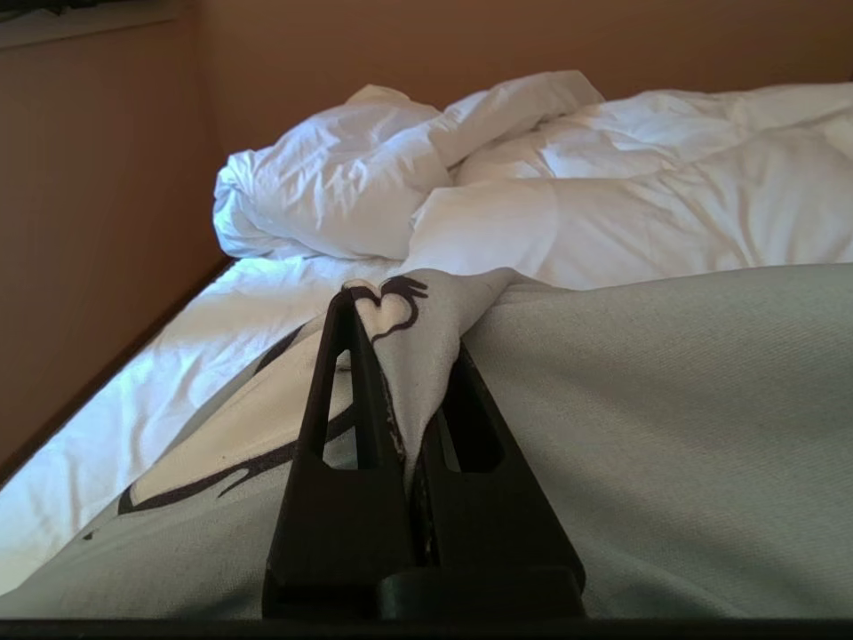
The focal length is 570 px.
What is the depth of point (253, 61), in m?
2.428
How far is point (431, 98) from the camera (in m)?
2.321
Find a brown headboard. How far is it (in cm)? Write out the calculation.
Position in the image: (294, 52)
Opposite edges: (206, 76), (852, 76)
Apparent size = 852 − 206 = 646 px
Real size ≈ 242.7 cm
Distance = focal length × real size / apparent size = 570 × 242.7 / 646 = 214.1 cm
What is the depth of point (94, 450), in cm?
79.9
